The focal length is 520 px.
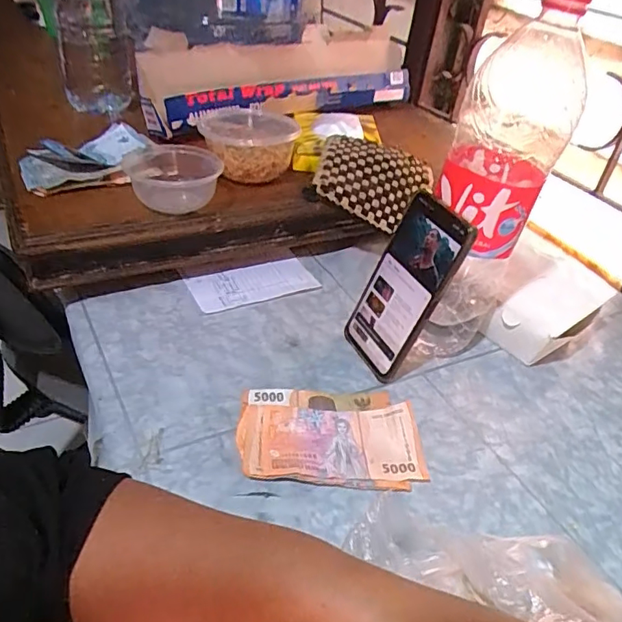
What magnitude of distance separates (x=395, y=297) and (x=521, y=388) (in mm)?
157

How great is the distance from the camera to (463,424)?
46.4cm

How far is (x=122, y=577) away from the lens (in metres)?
0.262

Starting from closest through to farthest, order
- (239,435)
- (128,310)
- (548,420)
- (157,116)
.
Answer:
(239,435) → (548,420) → (128,310) → (157,116)

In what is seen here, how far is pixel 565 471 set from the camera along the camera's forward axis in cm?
43.4

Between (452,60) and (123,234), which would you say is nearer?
(123,234)

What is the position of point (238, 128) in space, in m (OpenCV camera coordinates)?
(-0.085, -0.214, 0.612)

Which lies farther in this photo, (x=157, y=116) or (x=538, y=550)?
(x=157, y=116)

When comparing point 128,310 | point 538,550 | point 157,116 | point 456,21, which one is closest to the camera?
point 538,550

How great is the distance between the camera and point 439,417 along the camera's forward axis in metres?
0.468

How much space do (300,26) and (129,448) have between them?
67.0cm

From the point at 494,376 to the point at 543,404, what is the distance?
5.0 cm

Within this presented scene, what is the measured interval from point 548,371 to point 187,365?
360mm

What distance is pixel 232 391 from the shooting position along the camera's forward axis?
18.05 inches

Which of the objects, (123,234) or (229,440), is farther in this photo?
(123,234)

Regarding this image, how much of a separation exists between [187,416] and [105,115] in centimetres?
52.0

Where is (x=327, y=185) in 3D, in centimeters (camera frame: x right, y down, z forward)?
(1.9, -14.5, 60.0)

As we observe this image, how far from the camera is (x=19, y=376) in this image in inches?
39.90

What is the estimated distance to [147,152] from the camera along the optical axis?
0.581m

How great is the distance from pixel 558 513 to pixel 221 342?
323 millimetres

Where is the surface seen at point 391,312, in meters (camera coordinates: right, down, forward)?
(0.075, 0.002, 0.483)

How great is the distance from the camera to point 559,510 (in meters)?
0.406

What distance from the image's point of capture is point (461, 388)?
19.63 inches
